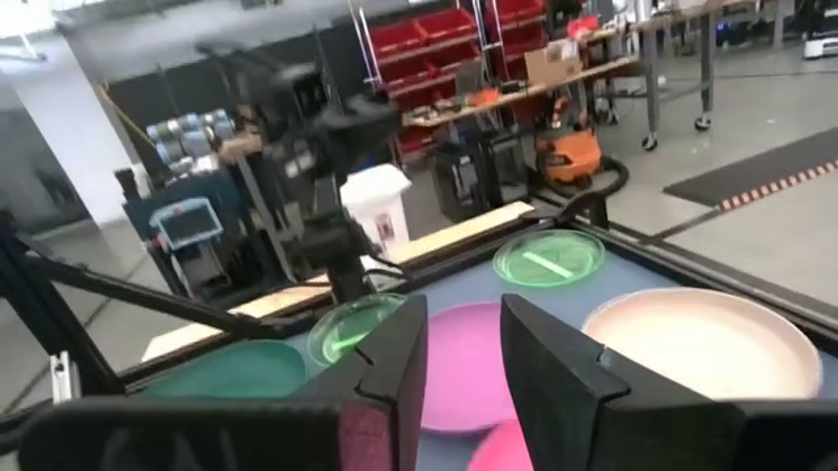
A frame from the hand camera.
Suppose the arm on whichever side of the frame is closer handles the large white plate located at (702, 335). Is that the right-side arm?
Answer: yes
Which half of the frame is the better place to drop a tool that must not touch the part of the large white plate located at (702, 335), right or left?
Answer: left
